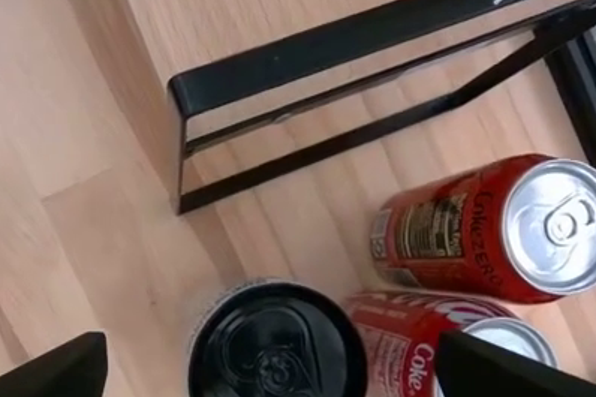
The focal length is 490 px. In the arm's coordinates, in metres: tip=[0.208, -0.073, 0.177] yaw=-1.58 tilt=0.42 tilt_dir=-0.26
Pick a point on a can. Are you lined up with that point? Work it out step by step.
Can: at (506, 232)
Where the gripper would land: (254, 333)
Error right in the picture ≈ 0.107 m
Error up in the picture ≈ 0.036 m
Picture right, in the arm's axes = (cos(yaw), sin(yaw)) = (cos(-1.58), sin(-1.58)) = (-0.009, -1.000)
Picture up, in the arm's axes = (-sin(yaw), cos(yaw)) = (1.000, -0.009)
Move = error right × picture right + error up × picture up = 0.107 × (-0.009, -1.000) + 0.036 × (1.000, -0.009) = (0.035, -0.107) m
Goal = tip + move = (0.208, -0.073) + (0.035, -0.107) = (0.243, -0.180) m
Distance to move = √(0.035² + (-0.107)²) = 0.113 m
Lined up (within 0.02 m)? 0.113 ≥ 0.02, so no
